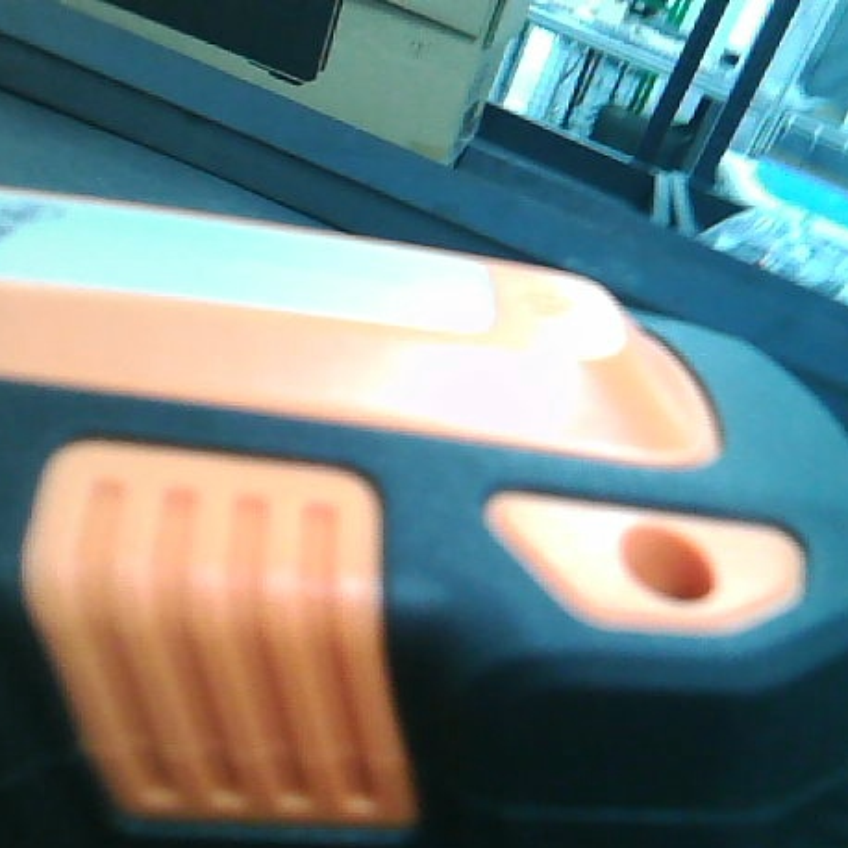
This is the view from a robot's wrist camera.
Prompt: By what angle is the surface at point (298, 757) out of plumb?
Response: roughly 1°

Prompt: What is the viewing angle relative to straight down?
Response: roughly 60°

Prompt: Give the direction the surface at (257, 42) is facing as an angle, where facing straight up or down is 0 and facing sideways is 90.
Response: roughly 89°

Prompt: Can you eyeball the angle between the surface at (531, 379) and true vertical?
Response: roughly 79°

